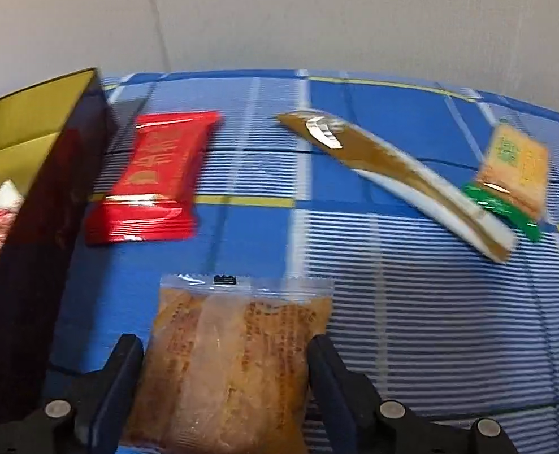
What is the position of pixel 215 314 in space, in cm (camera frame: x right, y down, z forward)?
(-2.3, 3.2, 12.0)

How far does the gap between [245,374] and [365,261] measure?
0.085 m

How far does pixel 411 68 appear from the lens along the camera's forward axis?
1.090ft

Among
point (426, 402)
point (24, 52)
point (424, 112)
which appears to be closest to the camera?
point (426, 402)

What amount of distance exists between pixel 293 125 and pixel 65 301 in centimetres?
17.2

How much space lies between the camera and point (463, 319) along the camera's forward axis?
140 millimetres

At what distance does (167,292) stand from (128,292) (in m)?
0.034

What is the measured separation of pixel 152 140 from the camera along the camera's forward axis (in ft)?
0.676

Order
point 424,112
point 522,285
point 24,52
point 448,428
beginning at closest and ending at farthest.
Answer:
point 448,428 < point 522,285 < point 424,112 < point 24,52

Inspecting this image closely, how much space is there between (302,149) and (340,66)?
0.590 feet

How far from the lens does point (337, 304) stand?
0.147 metres

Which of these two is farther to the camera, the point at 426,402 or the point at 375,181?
the point at 375,181

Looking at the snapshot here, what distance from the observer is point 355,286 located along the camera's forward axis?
0.501ft

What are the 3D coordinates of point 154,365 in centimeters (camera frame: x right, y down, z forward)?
(-4.0, 4.5, 10.1)

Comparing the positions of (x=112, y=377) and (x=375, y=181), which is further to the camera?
(x=375, y=181)

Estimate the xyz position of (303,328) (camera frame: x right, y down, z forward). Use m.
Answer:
(0.009, 0.036, 0.120)

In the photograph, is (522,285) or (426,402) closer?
(426,402)

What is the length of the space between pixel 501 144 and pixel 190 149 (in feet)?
0.692

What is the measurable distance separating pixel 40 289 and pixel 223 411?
0.101 meters

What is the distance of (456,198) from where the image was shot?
17.7 cm

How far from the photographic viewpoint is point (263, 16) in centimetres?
30.2

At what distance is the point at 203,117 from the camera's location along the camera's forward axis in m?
0.233

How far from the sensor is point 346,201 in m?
0.189
